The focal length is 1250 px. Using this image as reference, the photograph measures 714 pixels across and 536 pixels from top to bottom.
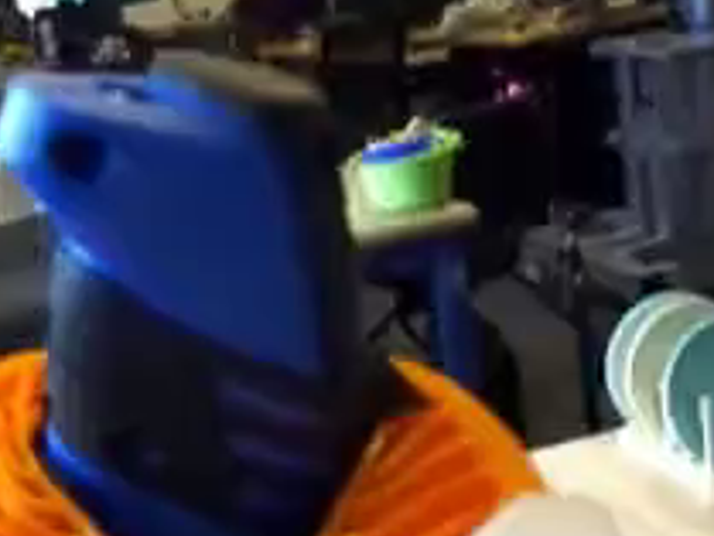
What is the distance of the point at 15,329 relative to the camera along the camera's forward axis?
6.339 ft

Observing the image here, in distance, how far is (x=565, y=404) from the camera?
2871mm

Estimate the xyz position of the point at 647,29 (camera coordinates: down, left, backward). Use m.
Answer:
(-0.683, -0.817, -3.697)

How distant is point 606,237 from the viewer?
3605 mm

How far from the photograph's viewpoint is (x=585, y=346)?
10.377ft

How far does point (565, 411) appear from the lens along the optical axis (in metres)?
2.83

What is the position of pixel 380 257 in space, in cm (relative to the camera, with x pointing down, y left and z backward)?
(-1.7, -3.5, -206.5)

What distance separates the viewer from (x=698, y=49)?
341.7 centimetres

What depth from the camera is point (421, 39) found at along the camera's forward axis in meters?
4.09

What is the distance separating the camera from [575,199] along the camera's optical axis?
3878 millimetres

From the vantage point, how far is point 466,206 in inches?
83.33

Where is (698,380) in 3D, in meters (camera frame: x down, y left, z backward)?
(0.077, -0.229, -0.884)
